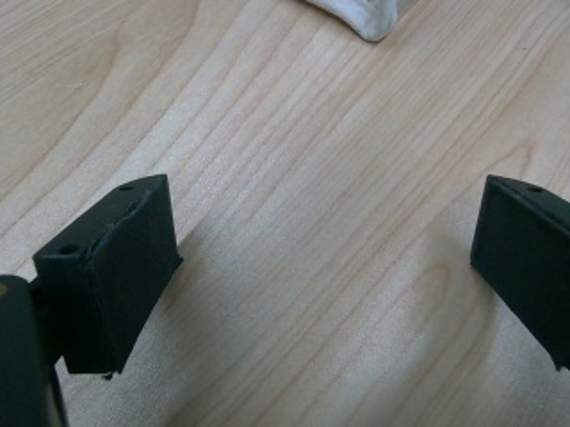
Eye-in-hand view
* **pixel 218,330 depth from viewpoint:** 9.7 centimeters.
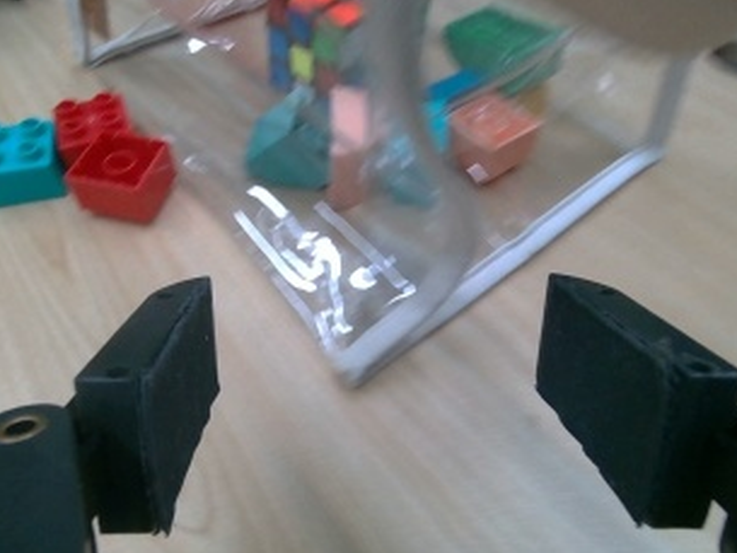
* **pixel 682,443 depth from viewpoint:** 7.2 centimeters.
